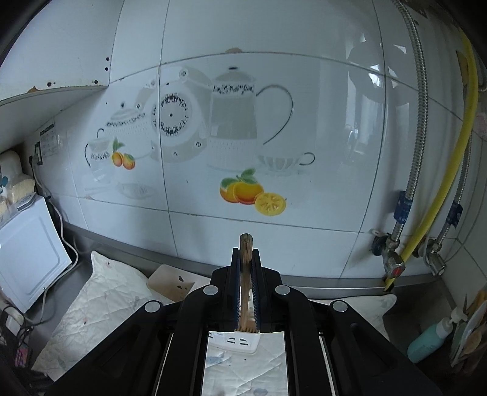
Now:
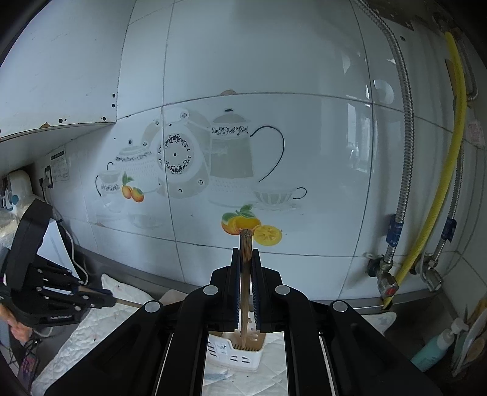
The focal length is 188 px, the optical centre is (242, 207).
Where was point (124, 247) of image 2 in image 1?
[114, 221]
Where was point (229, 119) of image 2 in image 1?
[233, 77]
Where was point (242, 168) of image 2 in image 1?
[246, 129]
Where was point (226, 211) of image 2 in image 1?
[226, 176]
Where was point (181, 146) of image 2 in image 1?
[179, 106]
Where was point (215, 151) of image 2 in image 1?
[216, 111]
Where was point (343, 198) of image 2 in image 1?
[352, 168]
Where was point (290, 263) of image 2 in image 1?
[293, 235]
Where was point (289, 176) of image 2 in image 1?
[296, 140]
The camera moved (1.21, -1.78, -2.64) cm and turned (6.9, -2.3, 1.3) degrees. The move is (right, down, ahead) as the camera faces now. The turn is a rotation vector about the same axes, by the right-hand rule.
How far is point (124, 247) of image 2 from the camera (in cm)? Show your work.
In image 1: (114, 221)
Lens distortion: too large to triangulate
Depth by eye ≈ 39.7 cm
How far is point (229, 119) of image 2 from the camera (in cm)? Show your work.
In image 1: (233, 77)
Lens distortion: too large to triangulate
Depth by eye ≈ 25.0 cm
